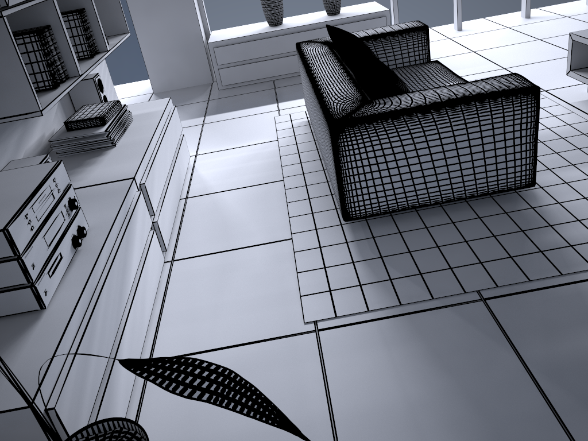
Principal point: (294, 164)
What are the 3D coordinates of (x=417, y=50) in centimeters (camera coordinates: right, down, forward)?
(83, -76, 341)

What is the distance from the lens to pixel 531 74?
12.4 feet

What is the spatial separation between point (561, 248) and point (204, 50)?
377 cm

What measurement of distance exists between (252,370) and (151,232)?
2.64 ft

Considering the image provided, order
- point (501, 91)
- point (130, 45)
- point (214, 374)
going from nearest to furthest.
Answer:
point (214, 374) → point (501, 91) → point (130, 45)

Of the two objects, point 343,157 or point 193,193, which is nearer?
point 343,157

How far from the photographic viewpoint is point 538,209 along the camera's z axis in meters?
2.23

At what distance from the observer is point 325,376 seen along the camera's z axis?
1619 millimetres

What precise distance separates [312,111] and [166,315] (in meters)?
1.46

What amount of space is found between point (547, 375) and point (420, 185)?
36.3 inches

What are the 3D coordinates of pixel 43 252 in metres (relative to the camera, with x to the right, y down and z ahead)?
(-0.72, 0.25, 1.45)

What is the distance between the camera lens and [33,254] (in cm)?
140

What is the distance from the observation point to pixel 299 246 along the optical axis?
2279 millimetres

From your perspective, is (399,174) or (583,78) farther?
(583,78)

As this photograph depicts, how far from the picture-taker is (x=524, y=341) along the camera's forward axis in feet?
5.28

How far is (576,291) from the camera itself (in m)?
1.77

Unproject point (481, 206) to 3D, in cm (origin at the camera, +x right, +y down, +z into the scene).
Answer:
(86, 19, 232)

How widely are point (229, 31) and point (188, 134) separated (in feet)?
5.04

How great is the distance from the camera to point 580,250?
1.95 m

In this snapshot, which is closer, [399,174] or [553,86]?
[399,174]

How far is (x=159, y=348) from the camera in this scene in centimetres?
185

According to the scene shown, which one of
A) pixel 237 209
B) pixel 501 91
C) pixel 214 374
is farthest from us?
pixel 237 209

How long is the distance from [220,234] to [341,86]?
3.06 ft
